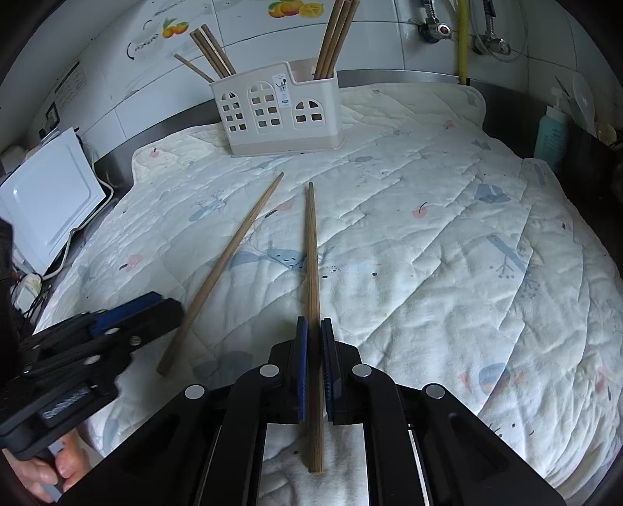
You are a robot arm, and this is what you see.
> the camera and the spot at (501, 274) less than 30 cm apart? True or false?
True
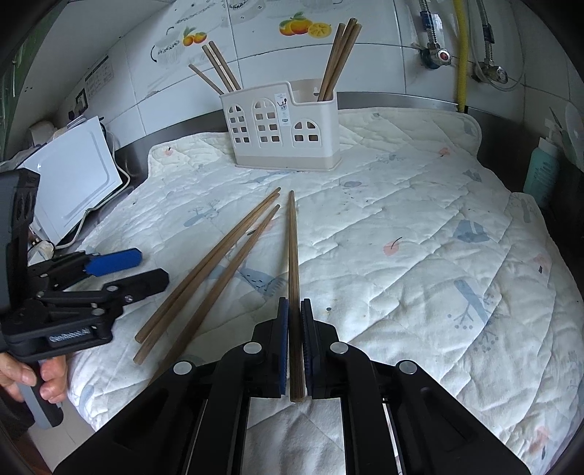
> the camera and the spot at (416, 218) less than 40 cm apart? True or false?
True
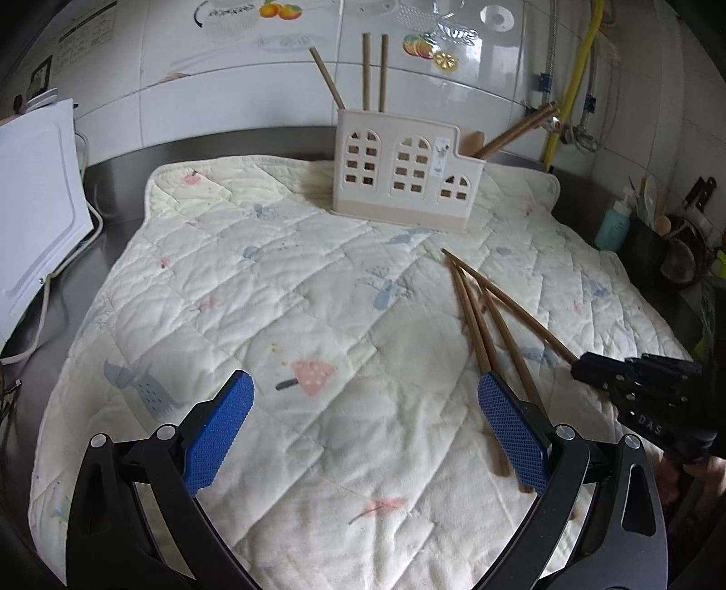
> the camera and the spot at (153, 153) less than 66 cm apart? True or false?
True
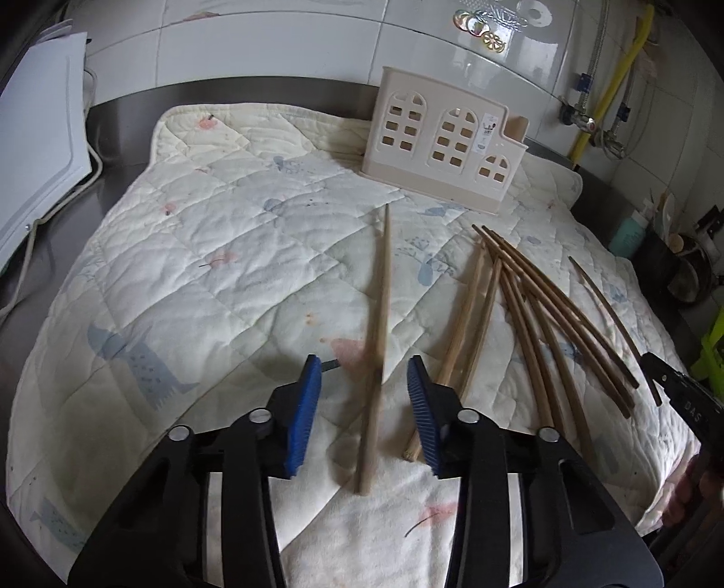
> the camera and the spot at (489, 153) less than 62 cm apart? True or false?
True
